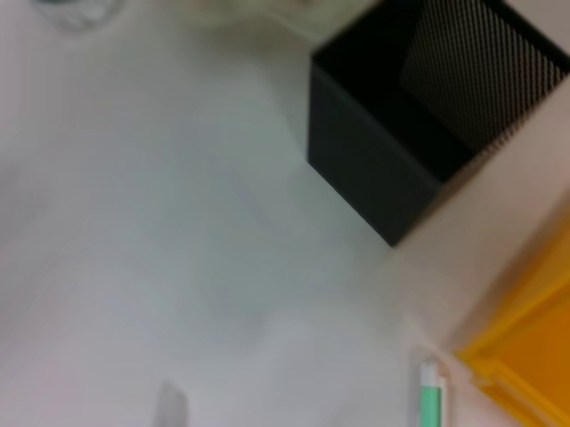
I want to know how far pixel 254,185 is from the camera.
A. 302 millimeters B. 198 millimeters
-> A
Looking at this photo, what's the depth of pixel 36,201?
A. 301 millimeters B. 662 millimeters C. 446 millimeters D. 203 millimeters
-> A
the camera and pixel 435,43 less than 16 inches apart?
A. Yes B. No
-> A
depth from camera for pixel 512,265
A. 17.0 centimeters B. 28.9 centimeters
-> B
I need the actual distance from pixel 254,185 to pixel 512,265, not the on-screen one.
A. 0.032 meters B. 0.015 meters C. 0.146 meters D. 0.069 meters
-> C
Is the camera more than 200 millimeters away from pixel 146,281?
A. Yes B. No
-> A
